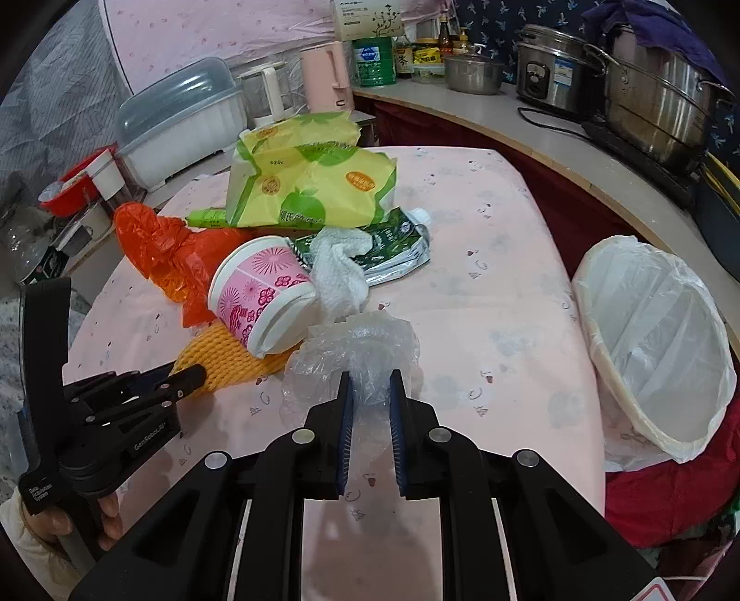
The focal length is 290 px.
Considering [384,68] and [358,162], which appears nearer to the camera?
[358,162]

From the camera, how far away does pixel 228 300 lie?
0.597 ft

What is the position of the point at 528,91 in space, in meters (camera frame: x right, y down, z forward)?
(0.416, -0.583, 0.505)

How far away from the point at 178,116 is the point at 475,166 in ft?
2.376

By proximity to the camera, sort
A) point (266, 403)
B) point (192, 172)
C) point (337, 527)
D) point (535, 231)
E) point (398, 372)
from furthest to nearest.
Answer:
point (192, 172), point (535, 231), point (266, 403), point (337, 527), point (398, 372)

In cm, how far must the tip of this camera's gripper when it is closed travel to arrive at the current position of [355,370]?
1.3

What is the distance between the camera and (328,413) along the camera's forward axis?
92 mm

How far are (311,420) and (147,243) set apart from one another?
0.249m

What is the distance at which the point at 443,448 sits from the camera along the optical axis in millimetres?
71

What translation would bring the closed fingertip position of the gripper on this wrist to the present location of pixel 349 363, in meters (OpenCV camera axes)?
(-0.011, -0.012, 0.005)

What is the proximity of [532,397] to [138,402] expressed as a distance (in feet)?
0.838

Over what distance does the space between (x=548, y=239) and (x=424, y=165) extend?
213mm

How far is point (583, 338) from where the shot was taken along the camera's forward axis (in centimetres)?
18.9

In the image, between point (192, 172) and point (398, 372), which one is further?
point (192, 172)

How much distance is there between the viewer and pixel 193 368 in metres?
0.186

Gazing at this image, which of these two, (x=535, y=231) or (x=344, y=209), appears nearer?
(x=344, y=209)

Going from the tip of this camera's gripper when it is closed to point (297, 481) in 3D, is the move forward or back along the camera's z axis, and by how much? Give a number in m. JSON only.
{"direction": "back", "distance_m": 0.068}

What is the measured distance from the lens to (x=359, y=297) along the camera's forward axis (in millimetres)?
232

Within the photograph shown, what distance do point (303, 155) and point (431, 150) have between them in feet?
0.898

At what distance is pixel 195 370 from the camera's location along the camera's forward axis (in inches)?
7.33

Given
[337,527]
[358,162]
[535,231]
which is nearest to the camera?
[337,527]

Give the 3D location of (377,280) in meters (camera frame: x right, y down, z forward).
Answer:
(0.005, -0.026, 0.246)

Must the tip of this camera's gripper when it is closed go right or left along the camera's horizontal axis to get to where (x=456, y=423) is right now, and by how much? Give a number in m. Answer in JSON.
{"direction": "right", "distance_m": 0.055}

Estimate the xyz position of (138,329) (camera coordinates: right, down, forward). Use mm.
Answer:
(-286, 23, 265)

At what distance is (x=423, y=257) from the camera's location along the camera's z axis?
0.848 ft

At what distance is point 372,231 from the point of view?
10.50 inches

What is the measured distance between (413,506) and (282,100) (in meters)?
0.961
